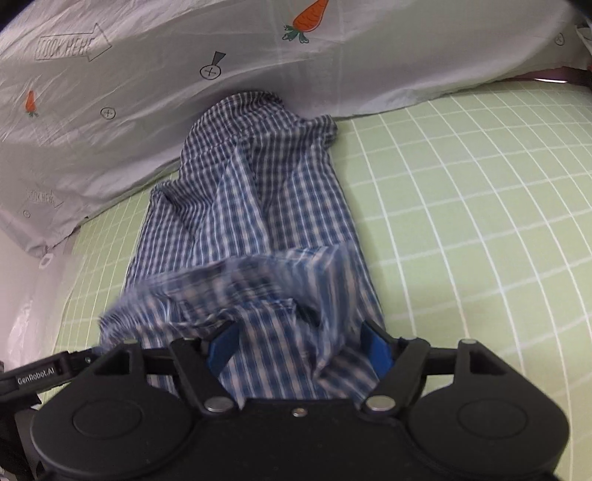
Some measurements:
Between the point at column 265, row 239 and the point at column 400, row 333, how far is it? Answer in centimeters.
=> 12.2
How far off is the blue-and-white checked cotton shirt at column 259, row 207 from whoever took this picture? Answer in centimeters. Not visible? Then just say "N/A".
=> 22.1
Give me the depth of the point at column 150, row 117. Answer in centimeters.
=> 33.5
